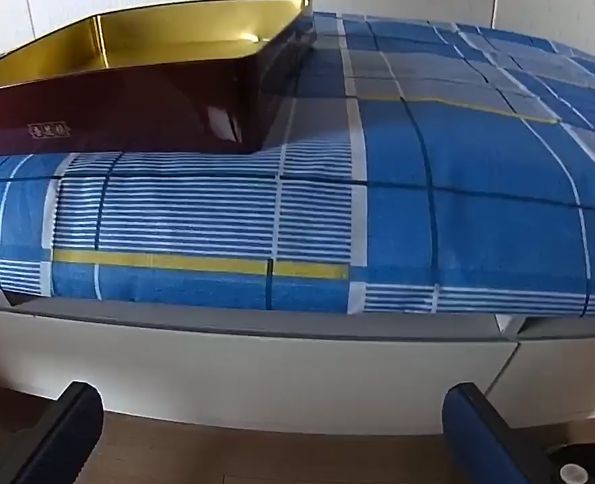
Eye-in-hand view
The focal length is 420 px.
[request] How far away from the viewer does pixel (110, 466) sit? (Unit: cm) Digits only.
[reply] 42.5
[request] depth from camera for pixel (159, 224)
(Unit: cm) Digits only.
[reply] 19.6
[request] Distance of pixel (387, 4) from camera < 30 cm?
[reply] No
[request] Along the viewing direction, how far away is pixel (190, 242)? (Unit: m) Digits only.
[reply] 0.195
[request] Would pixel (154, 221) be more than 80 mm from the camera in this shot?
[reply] Yes
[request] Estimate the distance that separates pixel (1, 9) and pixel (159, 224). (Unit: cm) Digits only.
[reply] 70.5
